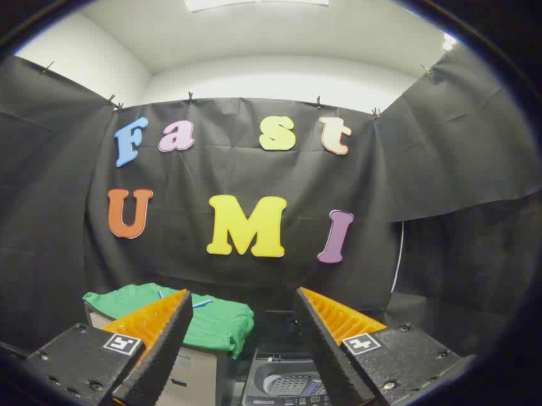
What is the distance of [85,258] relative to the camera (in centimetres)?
77.6

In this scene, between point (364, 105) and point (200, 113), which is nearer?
point (200, 113)

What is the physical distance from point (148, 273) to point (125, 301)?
0.579 m

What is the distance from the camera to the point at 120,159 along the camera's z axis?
92.6 centimetres

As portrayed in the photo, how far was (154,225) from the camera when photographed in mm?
906

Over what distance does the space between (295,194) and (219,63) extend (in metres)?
1.759

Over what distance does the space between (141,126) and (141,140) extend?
0.130 meters

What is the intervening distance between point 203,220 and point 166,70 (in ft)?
6.743

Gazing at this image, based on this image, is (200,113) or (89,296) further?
(200,113)

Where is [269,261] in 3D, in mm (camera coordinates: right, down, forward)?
(-4, 311, 909)

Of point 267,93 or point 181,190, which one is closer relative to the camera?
point 181,190

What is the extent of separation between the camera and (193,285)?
34.34 inches

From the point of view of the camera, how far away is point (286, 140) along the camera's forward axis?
104.7 cm

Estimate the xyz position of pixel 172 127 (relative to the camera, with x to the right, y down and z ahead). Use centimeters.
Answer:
(-55.2, -51.2, 100.2)

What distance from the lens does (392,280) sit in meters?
0.830

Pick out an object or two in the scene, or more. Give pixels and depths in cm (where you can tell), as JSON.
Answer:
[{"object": "pale box", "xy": [193, 384]}, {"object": "green garment", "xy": [215, 324], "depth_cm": 37.7}, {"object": "small top-loading washing machine", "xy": [288, 388]}]

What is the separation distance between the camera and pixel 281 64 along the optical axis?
4.771ft

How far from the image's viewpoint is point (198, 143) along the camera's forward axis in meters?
0.997
